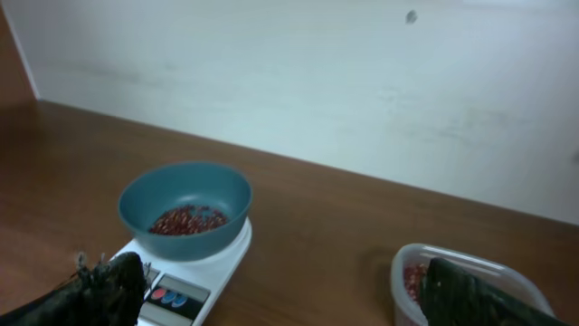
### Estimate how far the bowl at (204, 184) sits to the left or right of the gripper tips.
13.4 cm left

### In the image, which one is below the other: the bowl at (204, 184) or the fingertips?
the fingertips

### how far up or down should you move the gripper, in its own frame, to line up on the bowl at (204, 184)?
15.4 cm down

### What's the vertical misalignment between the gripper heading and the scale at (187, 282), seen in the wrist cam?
21.5 cm down

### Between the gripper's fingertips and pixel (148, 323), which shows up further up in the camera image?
the gripper's fingertips

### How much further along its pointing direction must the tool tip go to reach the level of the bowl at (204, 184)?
33.7 cm

